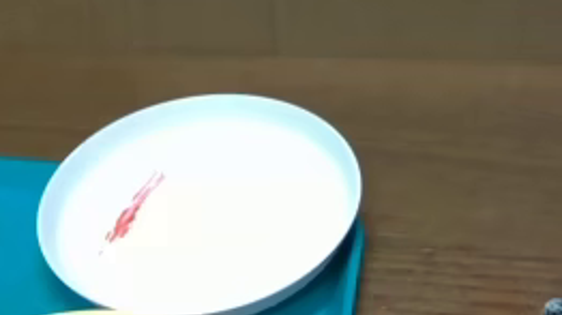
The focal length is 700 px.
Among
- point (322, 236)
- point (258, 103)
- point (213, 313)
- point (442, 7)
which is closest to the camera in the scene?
point (213, 313)

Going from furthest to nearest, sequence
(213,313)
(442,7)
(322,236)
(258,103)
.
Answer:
1. (442,7)
2. (258,103)
3. (322,236)
4. (213,313)

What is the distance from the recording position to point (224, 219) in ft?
1.364

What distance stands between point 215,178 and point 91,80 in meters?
0.241

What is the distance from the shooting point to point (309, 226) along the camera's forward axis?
401 millimetres

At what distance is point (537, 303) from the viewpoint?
36.3cm

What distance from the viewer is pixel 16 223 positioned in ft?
1.420

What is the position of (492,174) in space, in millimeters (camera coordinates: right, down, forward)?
(131, 9, 462)

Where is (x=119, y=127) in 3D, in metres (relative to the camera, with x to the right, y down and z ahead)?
(-0.109, -0.020, 0.458)

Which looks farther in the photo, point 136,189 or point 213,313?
point 136,189

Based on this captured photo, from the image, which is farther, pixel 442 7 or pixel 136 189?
pixel 442 7

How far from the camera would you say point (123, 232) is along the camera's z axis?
0.407 metres

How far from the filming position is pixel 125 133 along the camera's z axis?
45.7cm

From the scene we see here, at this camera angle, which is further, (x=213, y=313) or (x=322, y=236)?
(x=322, y=236)

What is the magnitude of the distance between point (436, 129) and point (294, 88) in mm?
126

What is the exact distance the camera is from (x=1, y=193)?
462 millimetres

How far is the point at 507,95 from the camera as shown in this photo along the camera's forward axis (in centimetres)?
55.6

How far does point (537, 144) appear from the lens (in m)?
0.491

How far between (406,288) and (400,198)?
0.080 m

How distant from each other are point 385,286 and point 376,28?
0.305 metres

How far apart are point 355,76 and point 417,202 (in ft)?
0.612

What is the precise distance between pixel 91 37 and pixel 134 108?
160 millimetres

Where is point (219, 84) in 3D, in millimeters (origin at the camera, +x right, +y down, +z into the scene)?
(-54, -64, 601)
